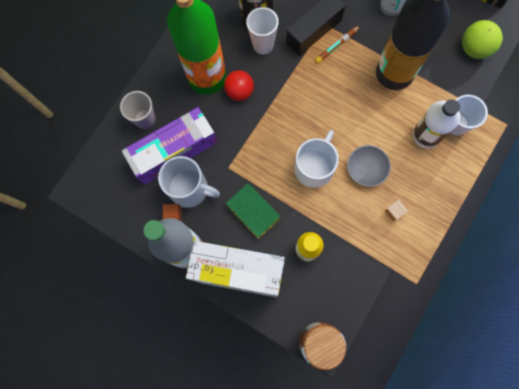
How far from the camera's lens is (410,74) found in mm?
1042

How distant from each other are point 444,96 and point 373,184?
27.0cm

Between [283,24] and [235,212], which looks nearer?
[235,212]

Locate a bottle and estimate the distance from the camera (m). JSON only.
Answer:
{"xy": [309, 246], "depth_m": 0.946}

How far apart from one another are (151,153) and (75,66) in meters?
1.22

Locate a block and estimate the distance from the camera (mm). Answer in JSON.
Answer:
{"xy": [396, 211], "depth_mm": 1027}

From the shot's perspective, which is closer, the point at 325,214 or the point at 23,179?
the point at 325,214

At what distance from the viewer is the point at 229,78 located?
108.0 cm

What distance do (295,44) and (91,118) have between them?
1.15m

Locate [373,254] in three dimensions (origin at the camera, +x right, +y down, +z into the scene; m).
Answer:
(0.239, 0.127, 1.039)

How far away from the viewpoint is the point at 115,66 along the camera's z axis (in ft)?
6.66

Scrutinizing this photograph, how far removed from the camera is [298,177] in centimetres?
106.2

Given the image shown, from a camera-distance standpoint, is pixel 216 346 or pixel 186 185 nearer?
pixel 186 185

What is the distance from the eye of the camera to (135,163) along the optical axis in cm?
102.7

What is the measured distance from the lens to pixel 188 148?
3.416ft

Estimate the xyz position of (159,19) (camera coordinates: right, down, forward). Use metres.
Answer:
(-0.418, -0.733, 2.071)

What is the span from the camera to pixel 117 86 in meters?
2.01

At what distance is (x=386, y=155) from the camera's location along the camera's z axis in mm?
1059

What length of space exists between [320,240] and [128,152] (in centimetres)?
43.5
